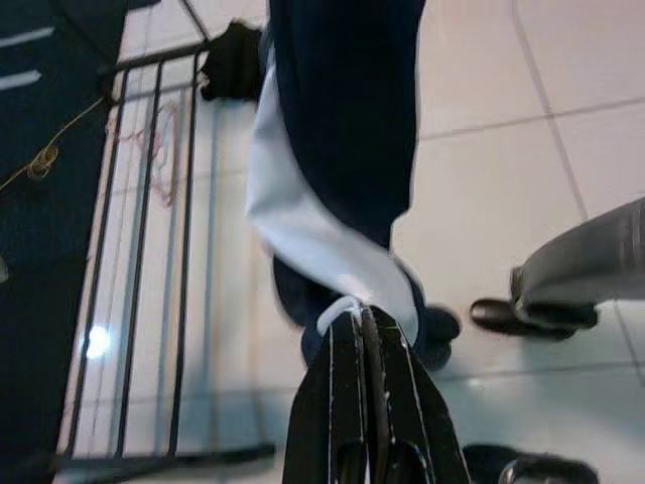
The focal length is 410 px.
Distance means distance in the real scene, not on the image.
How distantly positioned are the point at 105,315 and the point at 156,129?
0.545 m

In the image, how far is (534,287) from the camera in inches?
24.11

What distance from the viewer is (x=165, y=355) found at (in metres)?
0.924

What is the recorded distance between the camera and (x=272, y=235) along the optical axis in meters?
0.168

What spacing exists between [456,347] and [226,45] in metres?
0.939

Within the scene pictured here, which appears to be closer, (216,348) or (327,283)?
(327,283)

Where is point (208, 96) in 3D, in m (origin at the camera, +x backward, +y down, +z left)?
(-1.155, -0.414, 0.339)

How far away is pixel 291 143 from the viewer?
17.0 cm

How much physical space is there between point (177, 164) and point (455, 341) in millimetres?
847

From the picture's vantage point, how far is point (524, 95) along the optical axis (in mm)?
1006

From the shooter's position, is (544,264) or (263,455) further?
(263,455)

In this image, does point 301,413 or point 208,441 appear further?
point 208,441

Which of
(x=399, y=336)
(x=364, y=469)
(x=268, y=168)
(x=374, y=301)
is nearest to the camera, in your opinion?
(x=364, y=469)

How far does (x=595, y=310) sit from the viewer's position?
2.207 feet

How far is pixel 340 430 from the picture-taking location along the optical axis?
0.068m

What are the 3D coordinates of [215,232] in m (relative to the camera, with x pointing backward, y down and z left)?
(-1.024, -0.022, 0.282)

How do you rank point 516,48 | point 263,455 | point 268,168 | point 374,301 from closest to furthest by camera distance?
point 374,301, point 268,168, point 263,455, point 516,48

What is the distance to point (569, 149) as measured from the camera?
929 millimetres

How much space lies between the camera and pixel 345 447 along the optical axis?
66mm

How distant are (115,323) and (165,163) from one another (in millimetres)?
448

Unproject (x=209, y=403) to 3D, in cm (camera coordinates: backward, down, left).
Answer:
(-87.1, 35.1, 25.3)

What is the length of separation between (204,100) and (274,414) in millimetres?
889

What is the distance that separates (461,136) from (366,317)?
0.989m
